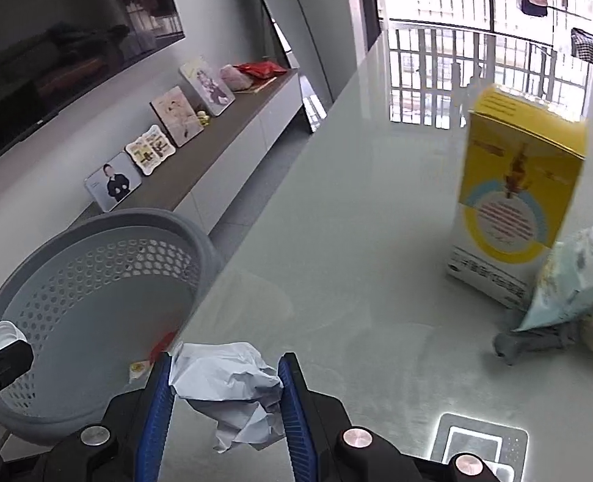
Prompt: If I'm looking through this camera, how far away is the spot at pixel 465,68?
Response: 23.2 inches

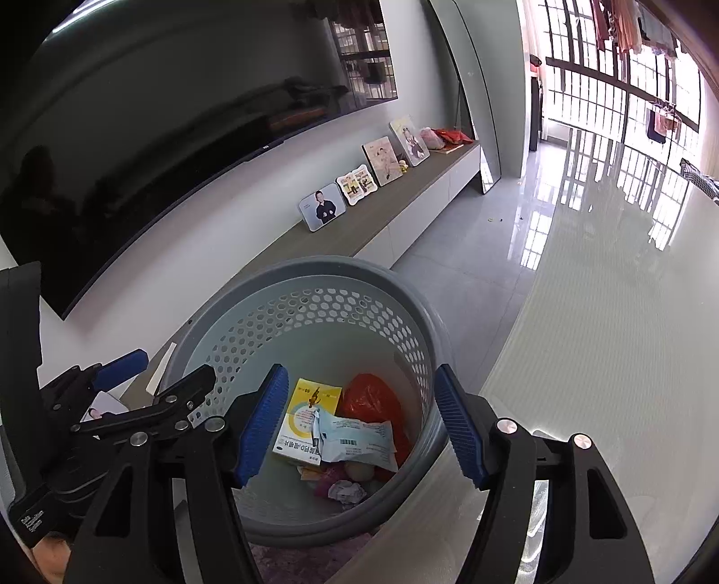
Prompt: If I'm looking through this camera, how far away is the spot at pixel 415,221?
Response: 40.9 inches

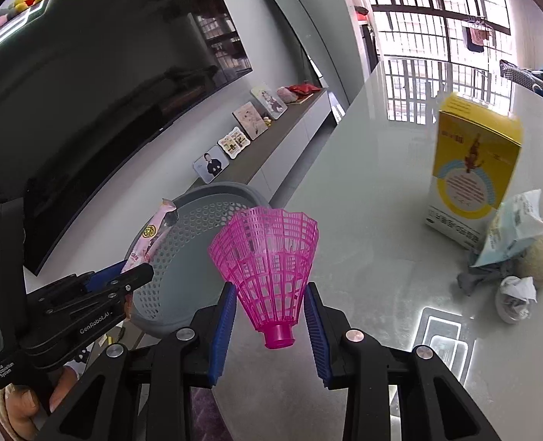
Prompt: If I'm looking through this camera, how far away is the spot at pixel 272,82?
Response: 57.9 inches

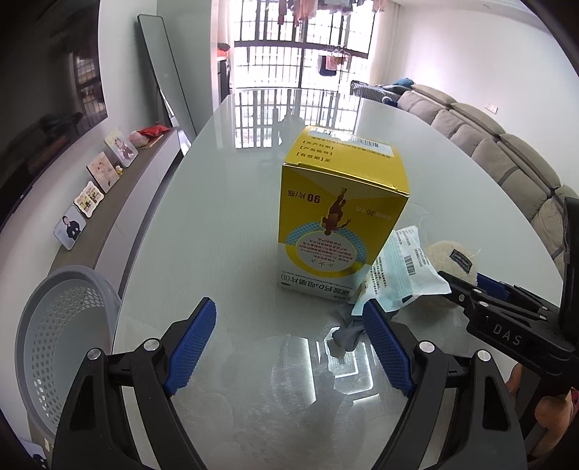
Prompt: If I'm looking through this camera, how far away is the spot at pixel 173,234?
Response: 8.7 inches

